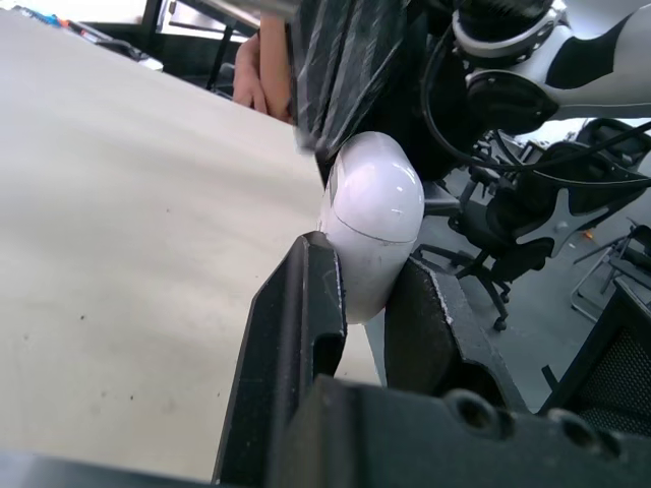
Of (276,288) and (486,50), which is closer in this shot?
(276,288)

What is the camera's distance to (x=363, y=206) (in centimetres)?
8.0

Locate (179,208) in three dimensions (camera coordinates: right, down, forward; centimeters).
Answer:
(-11.1, -2.6, 30.3)

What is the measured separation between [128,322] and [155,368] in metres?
0.03

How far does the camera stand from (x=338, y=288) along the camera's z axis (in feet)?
0.23

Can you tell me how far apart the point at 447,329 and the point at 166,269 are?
20.6cm

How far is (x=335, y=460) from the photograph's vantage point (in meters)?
0.04

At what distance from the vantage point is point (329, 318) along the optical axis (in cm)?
6.5

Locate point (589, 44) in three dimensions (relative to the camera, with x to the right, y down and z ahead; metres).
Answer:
(0.153, -0.116, 0.230)

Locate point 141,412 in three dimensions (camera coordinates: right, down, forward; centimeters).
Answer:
(-7.3, 6.6, 15.6)

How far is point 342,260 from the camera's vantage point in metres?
0.08

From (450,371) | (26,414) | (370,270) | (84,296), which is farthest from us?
(84,296)

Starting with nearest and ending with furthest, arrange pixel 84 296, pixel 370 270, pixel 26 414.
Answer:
pixel 370 270
pixel 26 414
pixel 84 296

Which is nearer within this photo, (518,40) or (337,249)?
(337,249)

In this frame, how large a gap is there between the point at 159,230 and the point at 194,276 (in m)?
0.06

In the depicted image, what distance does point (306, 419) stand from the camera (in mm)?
50

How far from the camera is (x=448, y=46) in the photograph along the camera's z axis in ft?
0.85

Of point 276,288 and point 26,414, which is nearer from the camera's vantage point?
point 276,288

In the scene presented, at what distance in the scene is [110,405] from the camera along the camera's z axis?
6.12 inches

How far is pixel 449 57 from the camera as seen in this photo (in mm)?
268

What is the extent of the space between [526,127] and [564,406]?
373 mm

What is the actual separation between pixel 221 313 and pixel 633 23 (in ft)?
0.88
